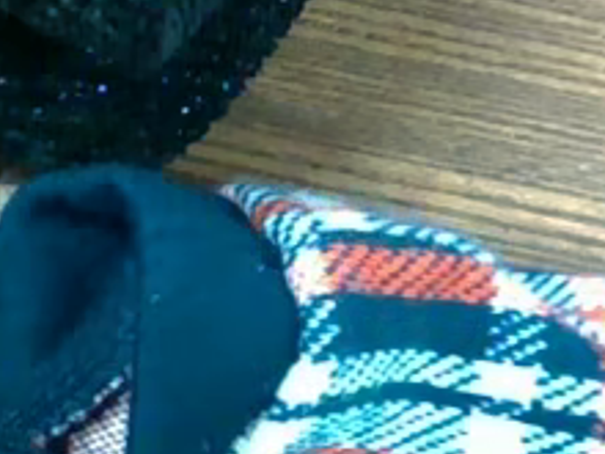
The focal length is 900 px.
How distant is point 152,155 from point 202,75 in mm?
11

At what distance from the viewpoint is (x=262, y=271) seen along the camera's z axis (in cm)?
10.7

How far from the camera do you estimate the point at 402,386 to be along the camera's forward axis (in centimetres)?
10.8

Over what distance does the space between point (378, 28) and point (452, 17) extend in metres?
0.011

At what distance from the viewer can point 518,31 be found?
0.132m

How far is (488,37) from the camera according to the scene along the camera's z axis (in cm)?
13.1

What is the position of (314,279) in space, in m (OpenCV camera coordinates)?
(0.001, 0.006, 0.107)

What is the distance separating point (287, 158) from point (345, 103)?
0.011 metres

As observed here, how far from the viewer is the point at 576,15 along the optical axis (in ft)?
0.438

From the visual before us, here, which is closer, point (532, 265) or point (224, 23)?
point (224, 23)

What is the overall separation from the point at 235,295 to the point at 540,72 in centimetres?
5.7

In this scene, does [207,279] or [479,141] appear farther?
[479,141]

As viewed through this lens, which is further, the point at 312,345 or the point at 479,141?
the point at 479,141

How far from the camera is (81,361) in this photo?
0.105m

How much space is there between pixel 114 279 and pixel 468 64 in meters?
0.058

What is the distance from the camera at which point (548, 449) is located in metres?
0.110

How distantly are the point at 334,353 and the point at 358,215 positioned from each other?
0.018 meters

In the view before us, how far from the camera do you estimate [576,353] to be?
0.373 ft

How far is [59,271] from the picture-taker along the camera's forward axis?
0.108 m

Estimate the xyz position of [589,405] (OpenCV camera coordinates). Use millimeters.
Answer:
(34, 21, 113)

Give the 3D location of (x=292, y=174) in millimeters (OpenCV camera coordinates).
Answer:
(-2, -7, 122)
